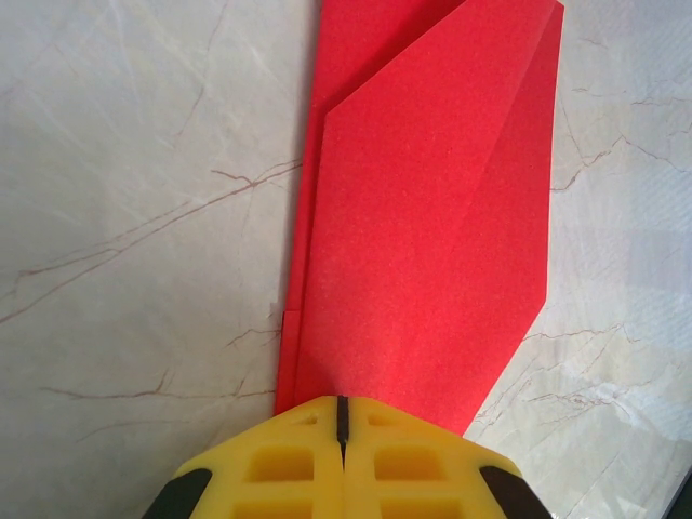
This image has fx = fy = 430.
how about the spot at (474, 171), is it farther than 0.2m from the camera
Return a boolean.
false
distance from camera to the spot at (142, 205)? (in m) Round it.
approx. 0.07m
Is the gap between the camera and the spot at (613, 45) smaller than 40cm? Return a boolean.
true
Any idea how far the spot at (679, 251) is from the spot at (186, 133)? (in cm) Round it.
approx. 28cm
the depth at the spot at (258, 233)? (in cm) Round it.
approx. 8cm
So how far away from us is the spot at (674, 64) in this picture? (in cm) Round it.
approx. 20cm
